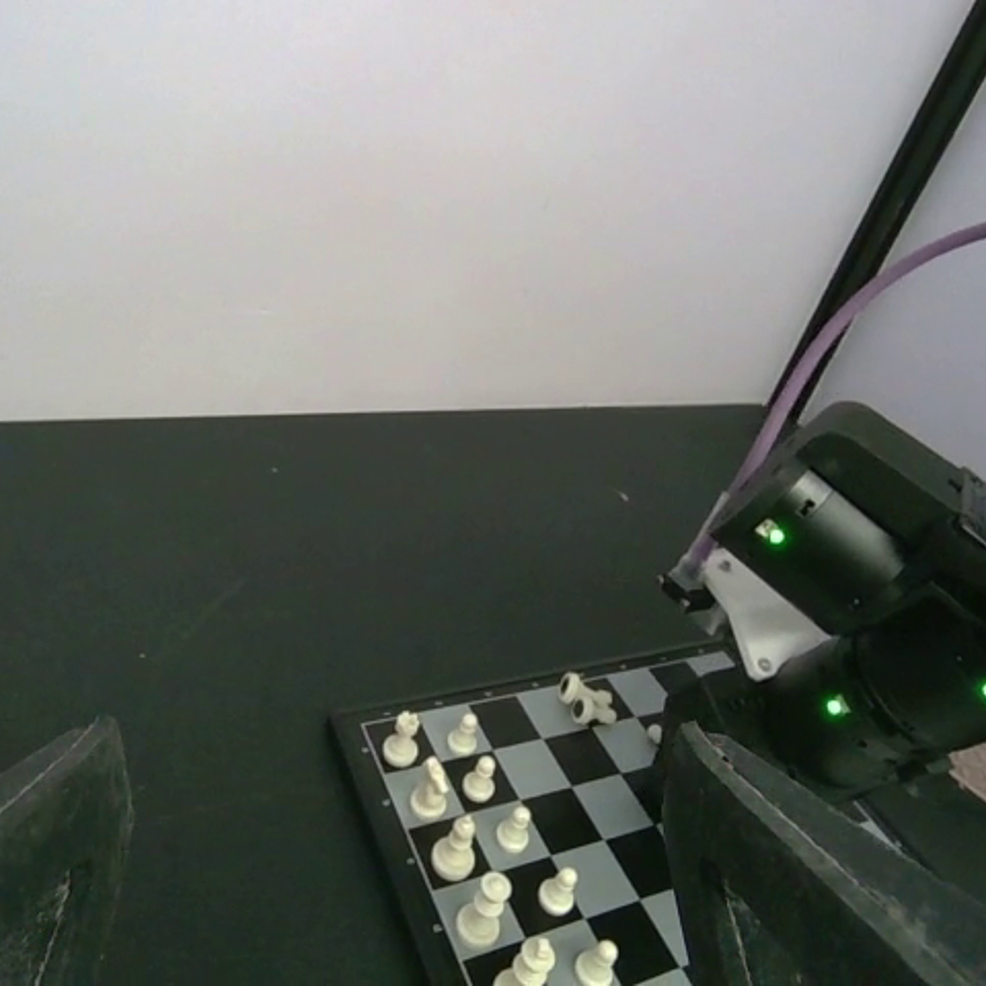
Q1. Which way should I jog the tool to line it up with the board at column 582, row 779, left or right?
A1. right

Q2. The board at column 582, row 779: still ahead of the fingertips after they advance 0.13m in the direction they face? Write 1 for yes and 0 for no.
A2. 1

